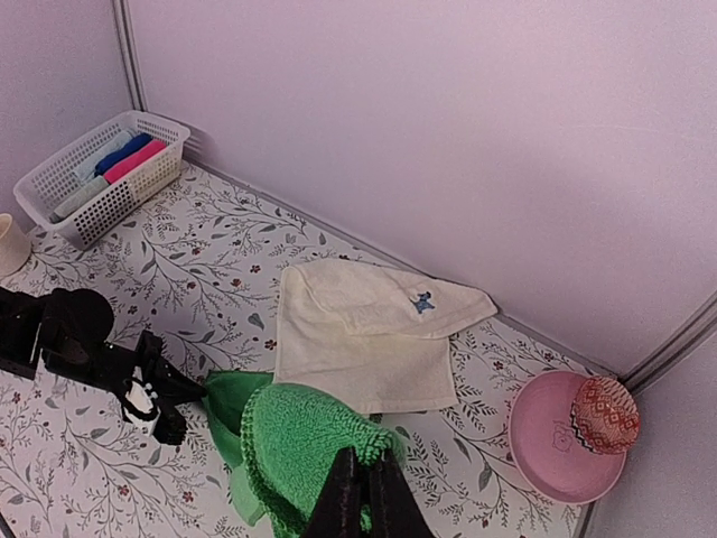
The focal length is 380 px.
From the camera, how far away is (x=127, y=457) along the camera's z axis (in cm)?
38.0

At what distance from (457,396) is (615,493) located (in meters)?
0.278

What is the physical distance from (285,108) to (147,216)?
1.128ft

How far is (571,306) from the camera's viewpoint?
1.681 feet

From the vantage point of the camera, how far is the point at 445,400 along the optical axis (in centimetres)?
47.9

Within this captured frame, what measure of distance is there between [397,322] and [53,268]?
2.071 feet

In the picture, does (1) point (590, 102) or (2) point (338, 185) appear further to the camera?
(2) point (338, 185)

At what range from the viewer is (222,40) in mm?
544

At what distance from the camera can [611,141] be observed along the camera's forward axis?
346 mm

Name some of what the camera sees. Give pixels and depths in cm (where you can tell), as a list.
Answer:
- cream cup (10, 241)
- green towel (303, 448): 10.3 cm
- patterned ball (605, 414): 44.8 cm

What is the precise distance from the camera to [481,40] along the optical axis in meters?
0.360

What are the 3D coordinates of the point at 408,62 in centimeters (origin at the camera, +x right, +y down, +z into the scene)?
(5.9, -25.3, 42.4)

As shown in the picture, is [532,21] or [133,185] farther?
[133,185]

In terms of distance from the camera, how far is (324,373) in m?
0.492

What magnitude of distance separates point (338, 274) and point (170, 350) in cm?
27.8

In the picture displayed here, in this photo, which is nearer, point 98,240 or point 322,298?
point 322,298

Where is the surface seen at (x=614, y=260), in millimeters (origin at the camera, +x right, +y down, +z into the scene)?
(335, -8, 428)

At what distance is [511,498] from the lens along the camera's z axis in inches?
15.50
